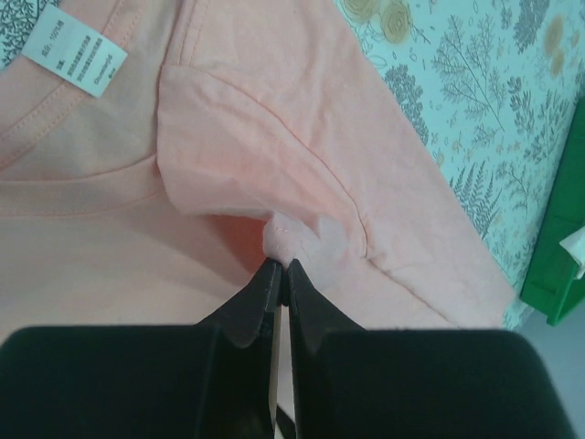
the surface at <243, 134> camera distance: 8.5 inches
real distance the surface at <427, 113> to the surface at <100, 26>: 10.1 inches
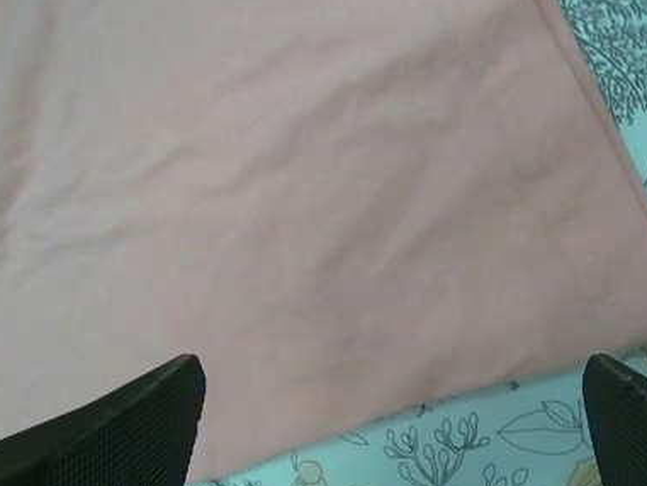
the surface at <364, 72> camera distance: 8.6 inches
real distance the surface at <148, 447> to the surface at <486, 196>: 4.9 inches
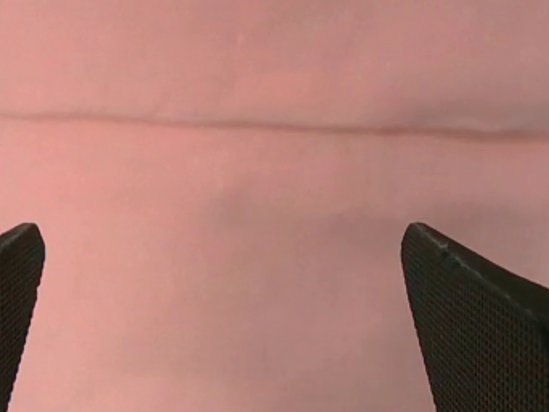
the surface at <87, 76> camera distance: 9.5 inches
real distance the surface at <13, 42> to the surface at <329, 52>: 5.2 inches
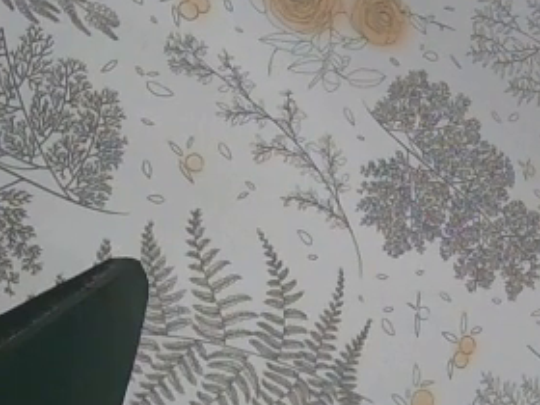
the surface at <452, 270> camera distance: 14.3 inches
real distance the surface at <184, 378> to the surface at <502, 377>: 6.6 inches
